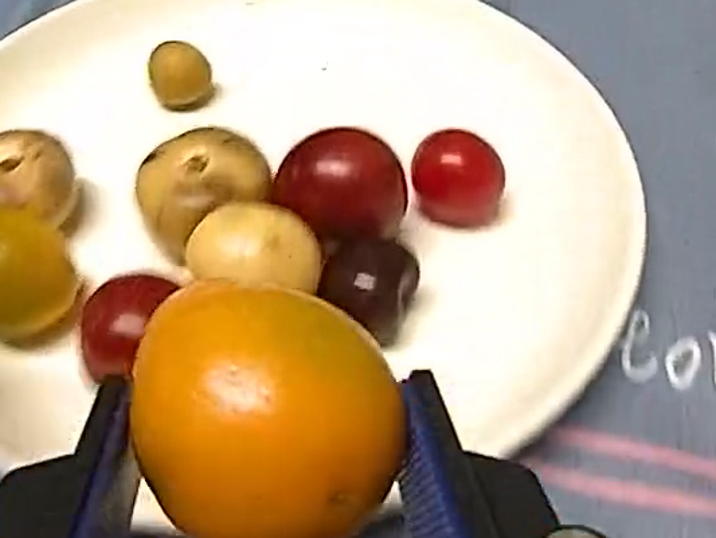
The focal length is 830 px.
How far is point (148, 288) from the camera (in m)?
0.22
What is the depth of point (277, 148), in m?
0.31
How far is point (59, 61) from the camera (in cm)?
33.6
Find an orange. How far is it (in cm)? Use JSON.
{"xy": [265, 423], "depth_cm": 9.7}
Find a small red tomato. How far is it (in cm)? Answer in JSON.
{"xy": [458, 179], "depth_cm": 26.5}
